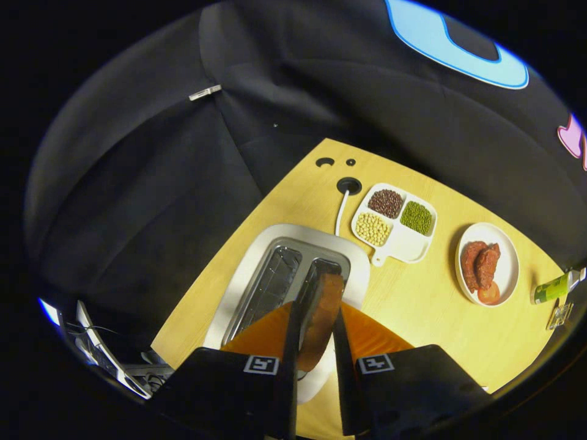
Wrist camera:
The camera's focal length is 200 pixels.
Question: What's the z-distance of the wooden table at pixel (409, 299) from the camera? A rough figure will do. Don't guess: give "n/a" if it isn't shown.
Answer: 273 mm

Question: So how far away from us is the spot at pixel (276, 110) in this picture? A rough figure will do.
Answer: 583 mm

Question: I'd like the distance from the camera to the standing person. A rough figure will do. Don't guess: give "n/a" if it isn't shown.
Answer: n/a

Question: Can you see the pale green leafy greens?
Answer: No

Question: Straight-line distance, the spot at pixel (229, 192) to the spot at pixel (224, 352)? A rough figure will do.
Answer: 788 mm

Question: Does the photo show a white divided tray?
Answer: Yes

Question: Point to a silver toaster, then give the depth in millimetres. Don't guess: give "n/a" if it isn't shown.
Answer: (251, 268), 178 mm

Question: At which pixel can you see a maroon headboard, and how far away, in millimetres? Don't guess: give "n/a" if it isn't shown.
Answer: n/a

